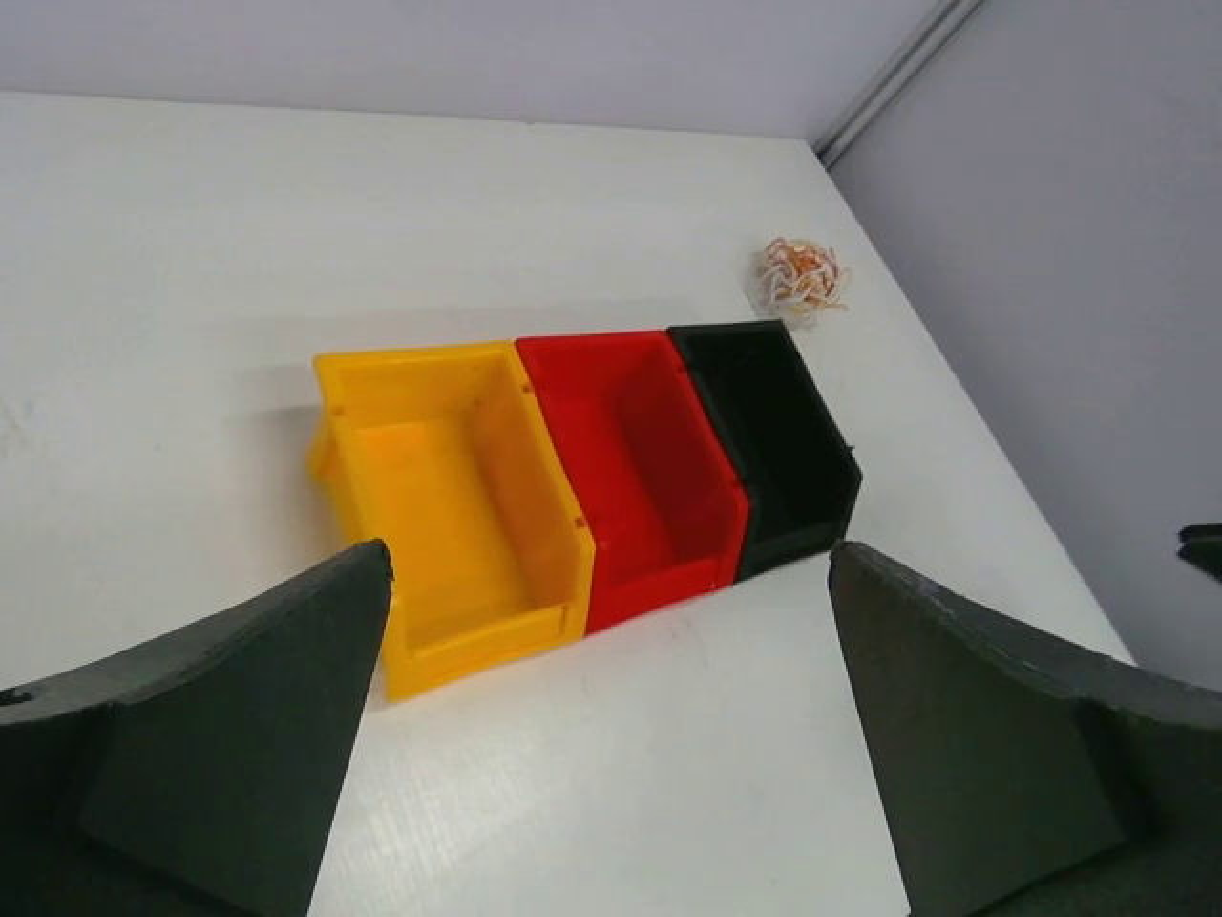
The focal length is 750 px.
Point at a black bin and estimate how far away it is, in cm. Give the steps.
Pixel: (787, 449)
Edges: (742, 323), (807, 555)
Size in pixels = √((807 - 742)² + (555 - 323)²) = 241 px
True size ≈ 18.0 cm
Distance from the camera = focal length × true size / size in pixels = 750 × 18.0 / 241 = 56.0 cm
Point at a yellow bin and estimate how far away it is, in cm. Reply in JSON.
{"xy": [434, 459], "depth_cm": 47.9}
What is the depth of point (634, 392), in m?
0.54
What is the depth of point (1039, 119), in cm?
76.3
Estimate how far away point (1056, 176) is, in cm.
76.1
